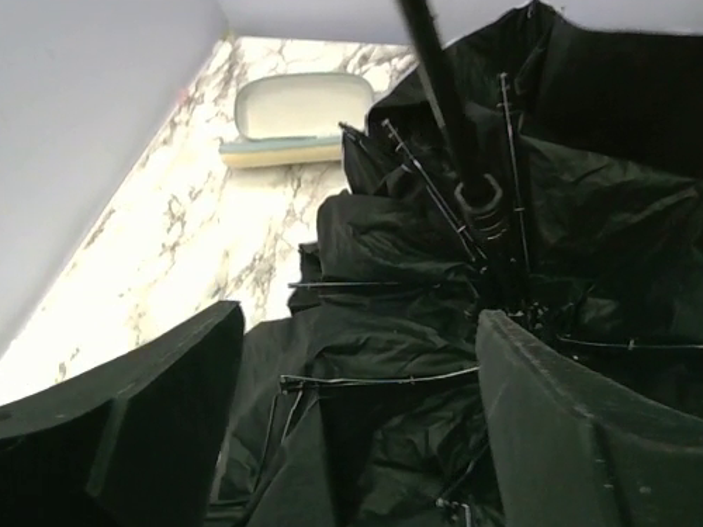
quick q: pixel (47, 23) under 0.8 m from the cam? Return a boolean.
True

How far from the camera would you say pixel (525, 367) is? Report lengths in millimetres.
Close to 99 mm.

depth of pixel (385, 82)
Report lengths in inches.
I'd say 28.9 in.

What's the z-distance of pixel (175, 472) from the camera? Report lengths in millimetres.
That's 103 mm.

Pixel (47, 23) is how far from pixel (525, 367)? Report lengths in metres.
Around 0.679 m.

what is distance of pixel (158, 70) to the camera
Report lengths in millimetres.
Approximately 771 mm.

